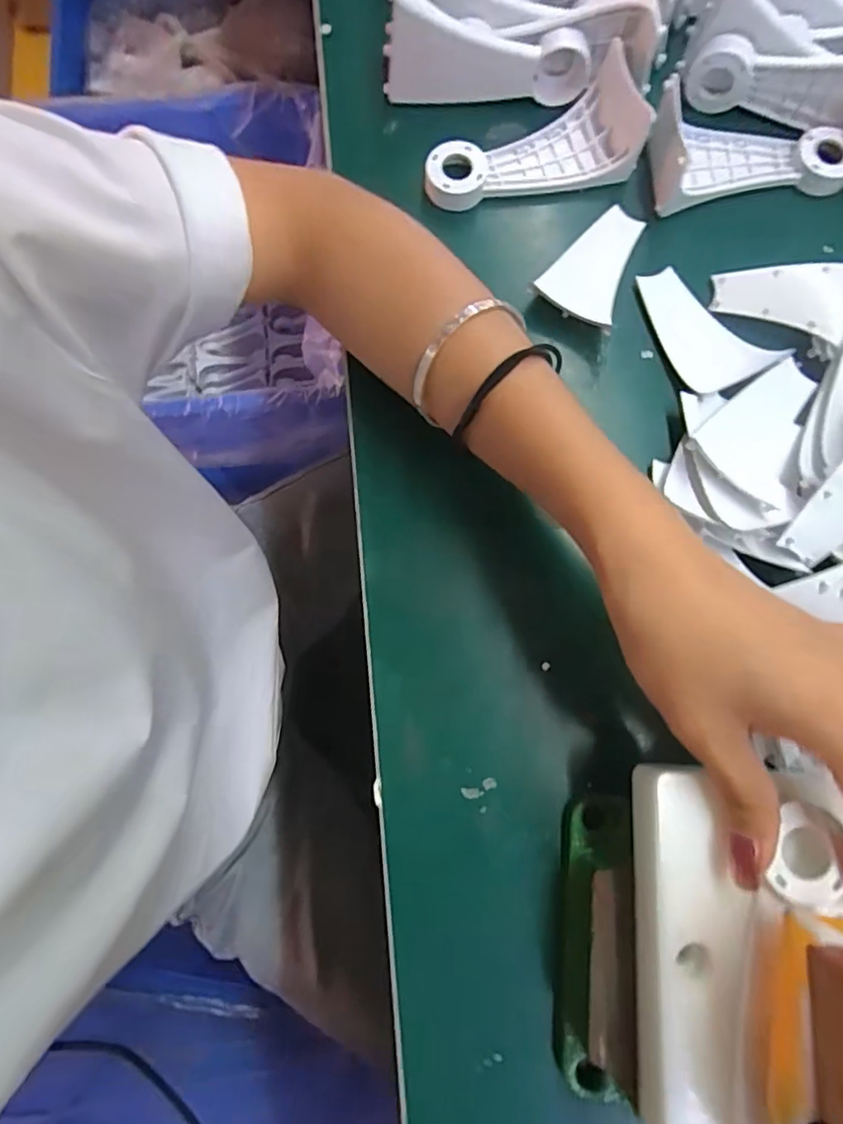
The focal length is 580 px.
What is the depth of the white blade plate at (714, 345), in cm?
31.2
